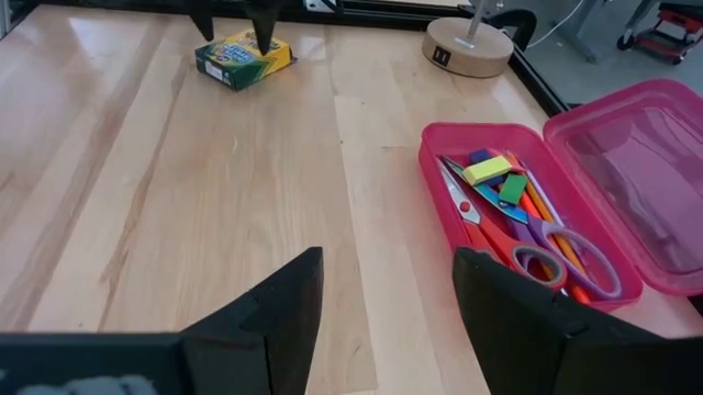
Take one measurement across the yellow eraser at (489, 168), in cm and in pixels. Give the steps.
Actual size: about 5.2 cm
Edge pixels: (464, 178), (509, 162)
Size in the image = sqrt((509 - 464)^2 + (178 - 162)^2) = 48 px
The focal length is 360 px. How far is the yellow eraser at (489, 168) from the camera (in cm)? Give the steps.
Depth = focal length * actual size / size in the image = 360 * 5.2 / 48 = 39.0 cm
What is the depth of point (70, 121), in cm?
37.3
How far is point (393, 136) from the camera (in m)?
0.422
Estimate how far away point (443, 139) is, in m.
0.396
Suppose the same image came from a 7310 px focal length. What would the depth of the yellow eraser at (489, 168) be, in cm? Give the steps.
Depth = focal length * actual size / size in the image = 7310 * 5.2 / 48 = 791.9 cm
